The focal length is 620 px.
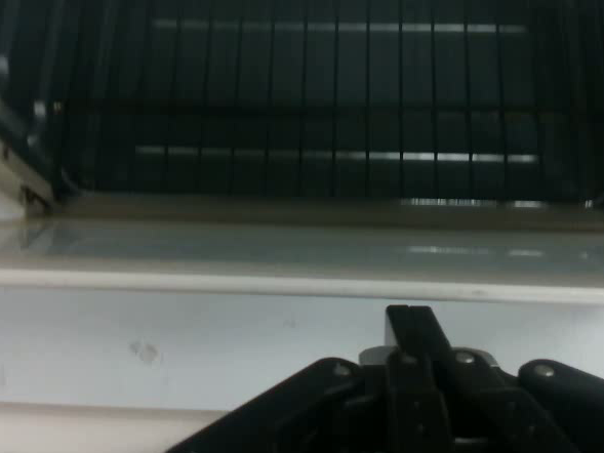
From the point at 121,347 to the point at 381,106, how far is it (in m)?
0.258

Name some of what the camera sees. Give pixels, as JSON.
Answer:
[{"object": "cream strip", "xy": [83, 435]}]

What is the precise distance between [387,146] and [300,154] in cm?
6.4

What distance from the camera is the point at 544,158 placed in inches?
17.66

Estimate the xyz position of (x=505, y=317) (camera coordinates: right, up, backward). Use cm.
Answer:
(13.9, -6.2, -42.5)

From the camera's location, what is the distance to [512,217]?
42.5 cm

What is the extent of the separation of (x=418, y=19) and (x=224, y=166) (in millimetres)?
193

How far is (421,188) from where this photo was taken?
449mm

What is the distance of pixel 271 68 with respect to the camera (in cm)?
48.4

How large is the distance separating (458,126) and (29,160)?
0.964 ft

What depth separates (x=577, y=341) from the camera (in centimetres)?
41.9

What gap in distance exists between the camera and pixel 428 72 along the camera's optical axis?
47.7cm

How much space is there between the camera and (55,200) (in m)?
0.415

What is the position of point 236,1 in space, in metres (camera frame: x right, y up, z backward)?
(-0.053, 0.181, -0.503)

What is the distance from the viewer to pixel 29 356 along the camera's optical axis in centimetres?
43.3
